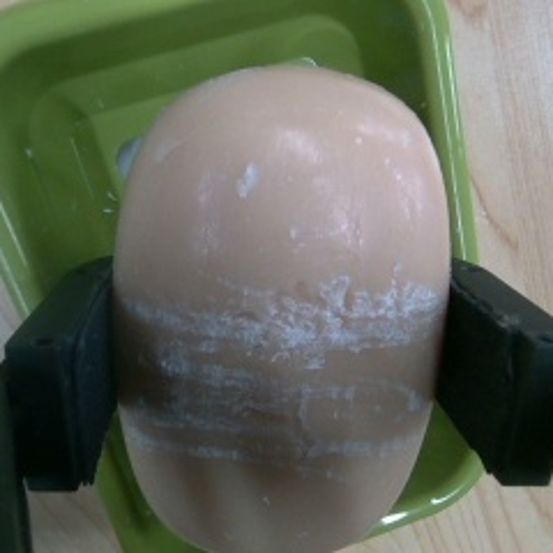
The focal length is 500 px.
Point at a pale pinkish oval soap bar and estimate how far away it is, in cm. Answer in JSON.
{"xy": [279, 300], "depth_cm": 7.3}
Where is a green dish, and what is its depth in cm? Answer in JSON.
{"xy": [70, 72], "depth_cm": 9.7}
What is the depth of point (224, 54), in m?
0.11
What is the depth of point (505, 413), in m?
0.07
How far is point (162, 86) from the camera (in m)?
0.11
